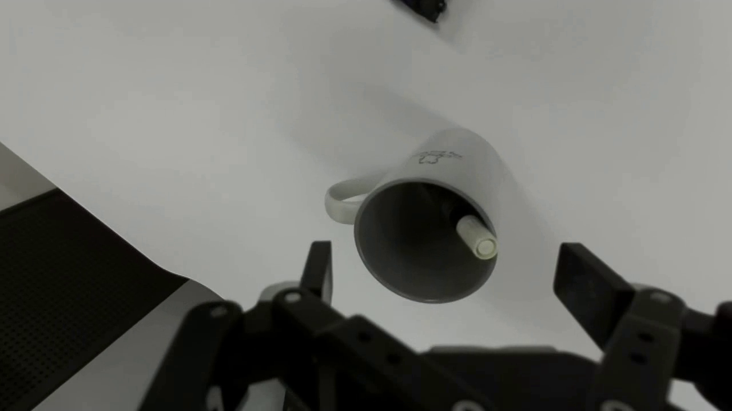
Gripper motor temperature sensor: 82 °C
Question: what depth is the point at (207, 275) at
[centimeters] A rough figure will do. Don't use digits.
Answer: fifty-three centimetres

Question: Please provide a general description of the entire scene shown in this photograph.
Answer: A pale mug with a marker-like object inside it rests on a plain white surface, with the dark fingers of a gripper visible along the lower edge. A dark, finely textured area appears at the lower left, and part of a small black object is visible at the top.

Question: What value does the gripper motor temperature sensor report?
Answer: The gripper motor temperature sensor reports 82 °C.

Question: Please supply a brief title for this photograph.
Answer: Mug Holding a Marker

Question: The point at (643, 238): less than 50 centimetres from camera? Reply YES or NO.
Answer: YES

